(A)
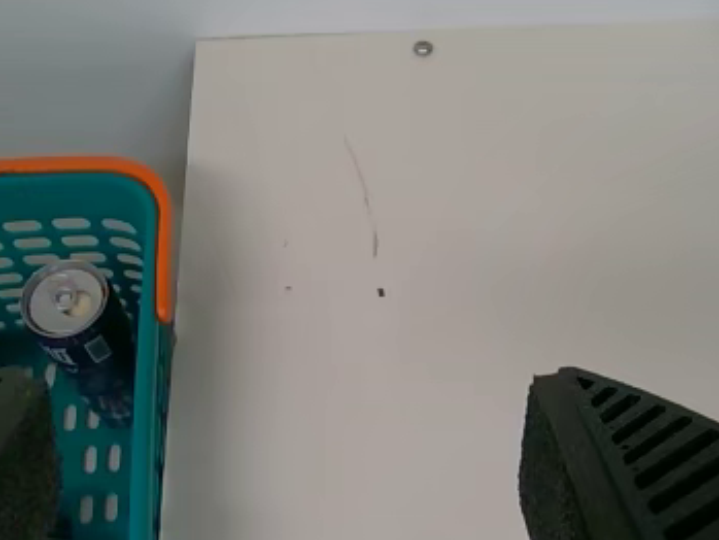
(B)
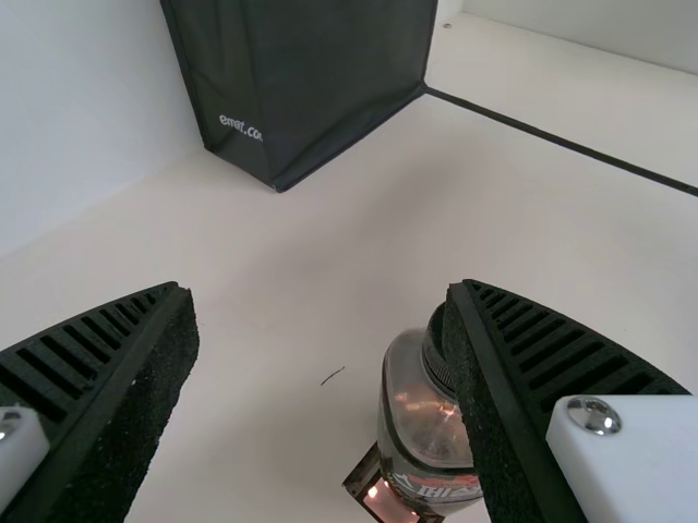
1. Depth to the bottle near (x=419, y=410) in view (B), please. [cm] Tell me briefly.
Roughly 16.7cm from the viewpoint.
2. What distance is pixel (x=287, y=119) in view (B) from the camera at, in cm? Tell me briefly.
It's 41.7cm away.
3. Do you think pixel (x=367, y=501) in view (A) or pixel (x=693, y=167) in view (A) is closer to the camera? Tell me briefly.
It's pixel (x=367, y=501) in view (A).
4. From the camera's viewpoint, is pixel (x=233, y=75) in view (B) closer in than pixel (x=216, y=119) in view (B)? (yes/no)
yes
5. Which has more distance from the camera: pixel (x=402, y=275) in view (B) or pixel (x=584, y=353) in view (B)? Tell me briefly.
pixel (x=402, y=275) in view (B)
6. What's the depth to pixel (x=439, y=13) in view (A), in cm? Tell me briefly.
60.4cm.
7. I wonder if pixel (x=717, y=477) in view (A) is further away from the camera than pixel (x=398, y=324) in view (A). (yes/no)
no
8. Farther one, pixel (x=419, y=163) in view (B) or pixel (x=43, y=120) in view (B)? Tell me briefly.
The farther one is pixel (x=419, y=163) in view (B).
